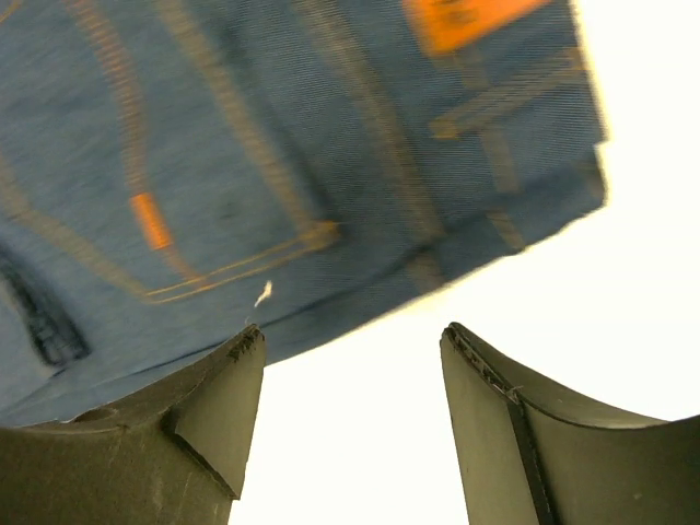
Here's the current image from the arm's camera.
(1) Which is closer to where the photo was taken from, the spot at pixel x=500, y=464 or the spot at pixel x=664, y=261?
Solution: The spot at pixel x=500, y=464.
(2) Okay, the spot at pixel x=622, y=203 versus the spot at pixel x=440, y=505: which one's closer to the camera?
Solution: That would be the spot at pixel x=622, y=203.
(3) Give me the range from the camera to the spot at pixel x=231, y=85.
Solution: Close to 6.8 inches.
